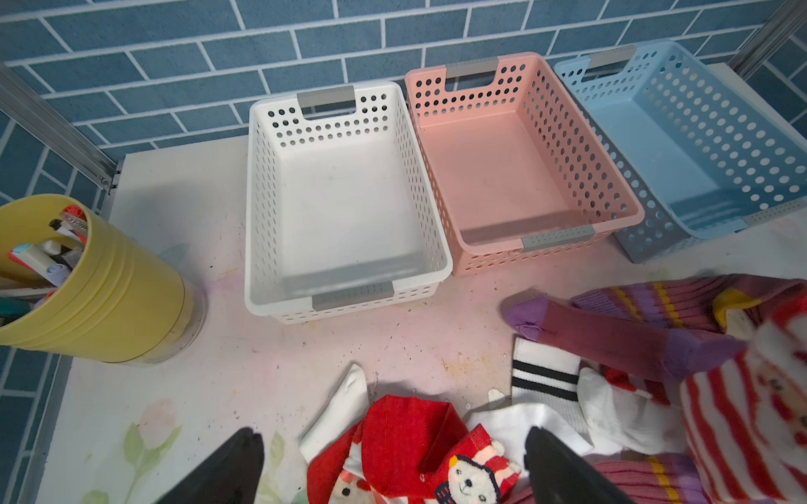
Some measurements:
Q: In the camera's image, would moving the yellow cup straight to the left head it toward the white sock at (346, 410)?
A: no
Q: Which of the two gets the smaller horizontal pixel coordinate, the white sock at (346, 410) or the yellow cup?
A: the yellow cup
